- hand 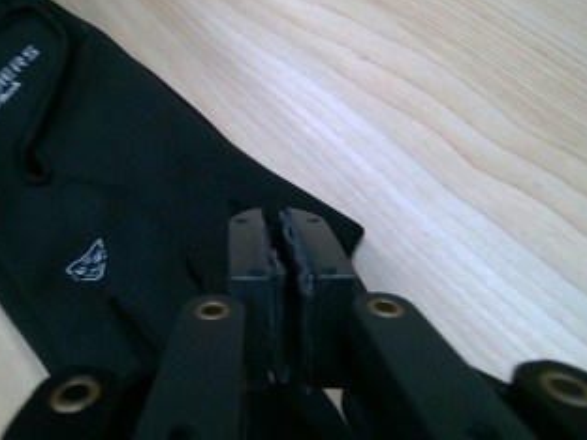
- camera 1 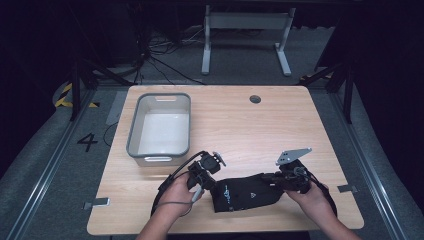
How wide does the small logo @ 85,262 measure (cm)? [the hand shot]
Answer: approximately 1.6cm
